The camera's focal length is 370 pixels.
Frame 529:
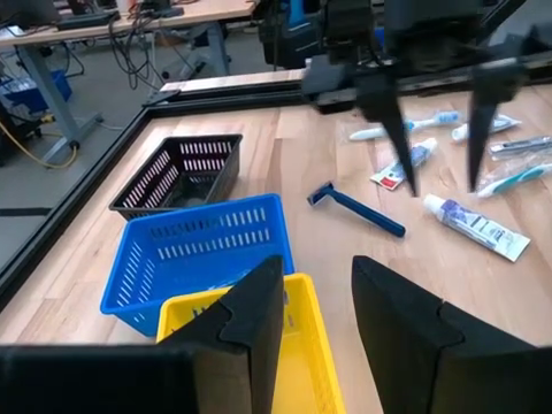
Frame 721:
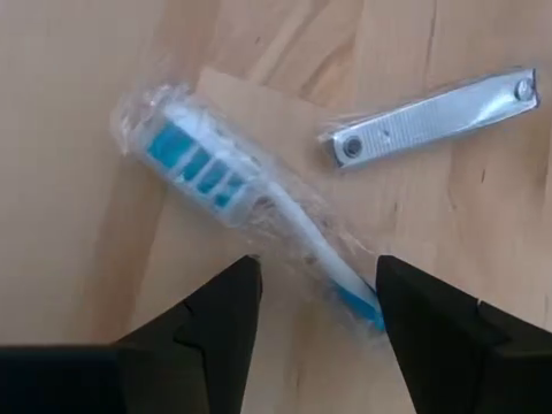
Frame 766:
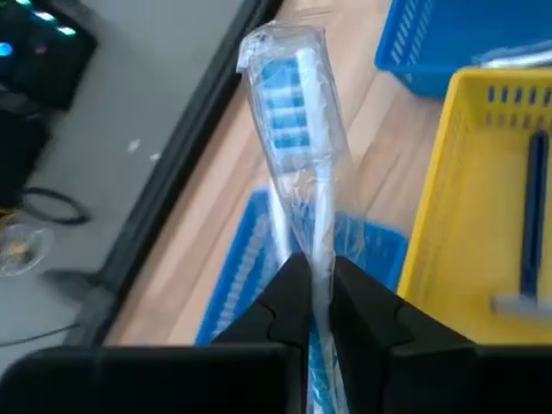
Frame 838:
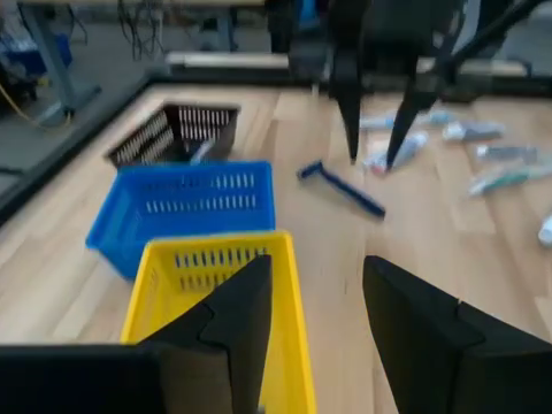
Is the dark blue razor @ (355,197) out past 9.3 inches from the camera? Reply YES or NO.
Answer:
YES
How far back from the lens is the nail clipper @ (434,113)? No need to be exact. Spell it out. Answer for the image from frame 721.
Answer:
five inches
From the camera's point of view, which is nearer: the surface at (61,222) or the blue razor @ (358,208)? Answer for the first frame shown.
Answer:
the blue razor @ (358,208)
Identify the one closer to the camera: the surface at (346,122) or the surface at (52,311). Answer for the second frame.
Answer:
the surface at (52,311)
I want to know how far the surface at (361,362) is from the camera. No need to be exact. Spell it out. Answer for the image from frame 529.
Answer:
eleven inches
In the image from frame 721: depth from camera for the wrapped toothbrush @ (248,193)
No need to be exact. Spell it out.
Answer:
four inches
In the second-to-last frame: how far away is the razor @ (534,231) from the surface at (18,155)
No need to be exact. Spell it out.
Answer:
ninety-one inches
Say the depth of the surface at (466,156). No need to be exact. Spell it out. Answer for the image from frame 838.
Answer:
nineteen inches
